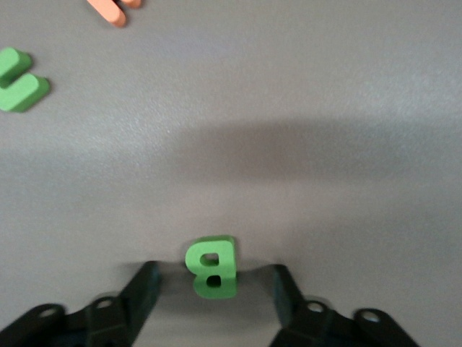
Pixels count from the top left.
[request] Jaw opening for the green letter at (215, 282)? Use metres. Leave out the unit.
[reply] 0.024
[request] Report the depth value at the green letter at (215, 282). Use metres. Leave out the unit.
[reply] 0.147
